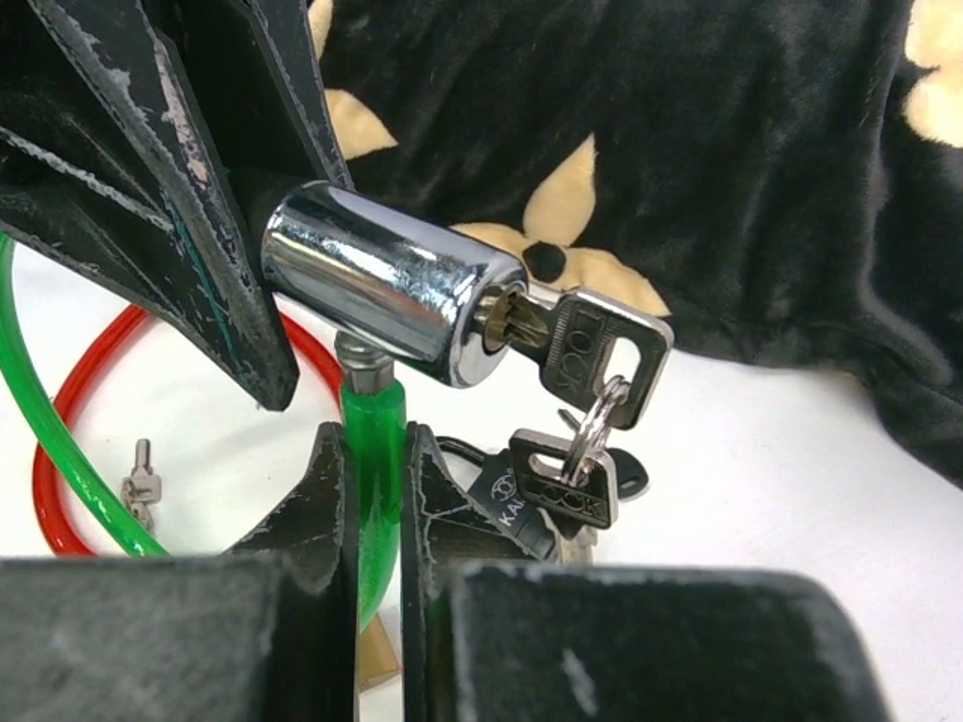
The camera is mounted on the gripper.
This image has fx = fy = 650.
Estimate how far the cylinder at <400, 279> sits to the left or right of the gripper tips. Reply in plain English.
The horizontal offset in the image from the tool tip to the cylinder at <400, 279> is 0.3 centimeters to the right.
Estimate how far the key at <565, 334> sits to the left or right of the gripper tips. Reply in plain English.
The horizontal offset in the image from the tool tip to the key at <565, 334> is 2.6 centimeters to the right.
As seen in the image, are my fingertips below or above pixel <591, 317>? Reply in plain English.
The fingertips appear below pixel <591, 317> in the image.
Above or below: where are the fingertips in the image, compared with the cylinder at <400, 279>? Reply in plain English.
In the image, the fingertips are below the cylinder at <400, 279>.
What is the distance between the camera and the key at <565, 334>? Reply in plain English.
The key at <565, 334> lies at roughly 9.0 centimeters from the camera.
